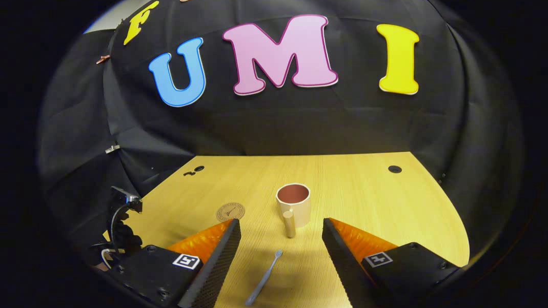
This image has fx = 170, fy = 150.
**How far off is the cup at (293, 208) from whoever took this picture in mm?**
317 millimetres

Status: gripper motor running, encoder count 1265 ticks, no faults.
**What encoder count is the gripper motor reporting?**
1265 ticks

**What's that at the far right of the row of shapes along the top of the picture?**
It's a yellow cut-out letter I.

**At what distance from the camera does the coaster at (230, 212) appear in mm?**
440 millimetres

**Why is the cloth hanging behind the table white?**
It isn't white; the cloth behind the table is black.

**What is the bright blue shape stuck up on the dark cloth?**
It's a big cut-out letter U.

